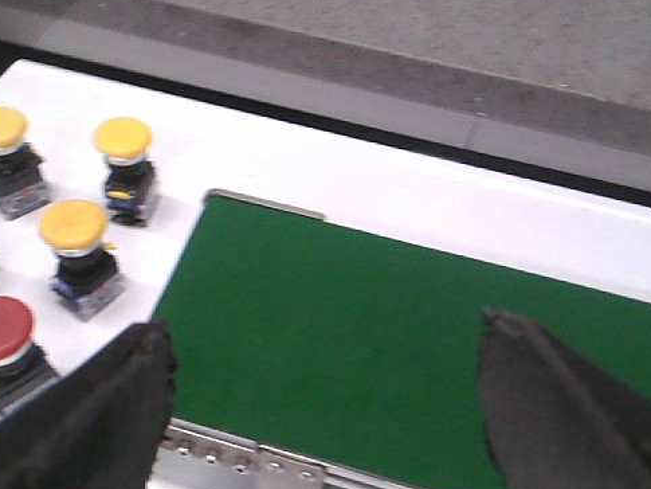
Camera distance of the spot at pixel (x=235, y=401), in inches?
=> About 13.2 inches.
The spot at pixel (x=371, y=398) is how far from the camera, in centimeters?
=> About 34.5 centimeters.
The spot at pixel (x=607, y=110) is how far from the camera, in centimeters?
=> About 49.7 centimeters.
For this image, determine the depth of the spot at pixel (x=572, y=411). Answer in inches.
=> About 3.4 inches.
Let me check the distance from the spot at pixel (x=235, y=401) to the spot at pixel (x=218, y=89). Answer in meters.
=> About 0.335 meters.
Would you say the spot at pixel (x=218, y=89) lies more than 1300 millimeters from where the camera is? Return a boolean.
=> False
